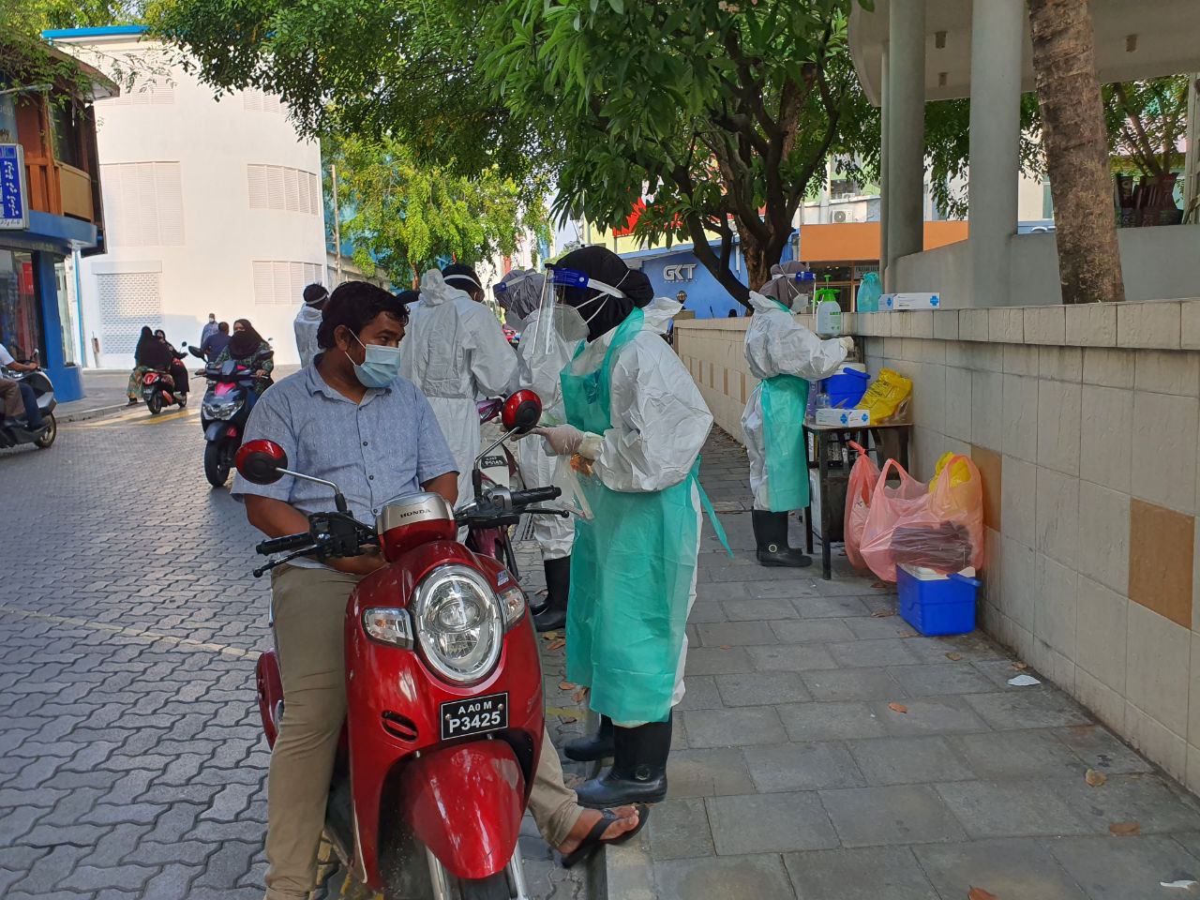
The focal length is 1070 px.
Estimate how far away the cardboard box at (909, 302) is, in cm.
655.1
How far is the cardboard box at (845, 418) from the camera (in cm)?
622.7
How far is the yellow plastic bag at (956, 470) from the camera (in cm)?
518.0
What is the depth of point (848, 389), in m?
6.86
